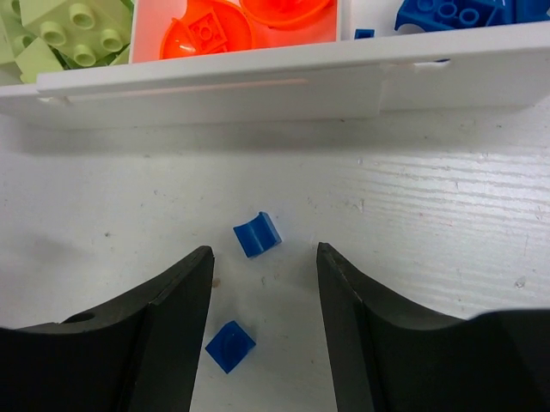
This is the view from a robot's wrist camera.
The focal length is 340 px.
Q1. To slide the lime green brick at (37, 59) away from the centre of the photo, which side of it should you push on, left or right?
A1. right

Q2. If this photo were rotated 90 degrees counterclockwise, would the blue lego at (232, 343) be below or above the lime green brick at (37, 59)?
A2. above

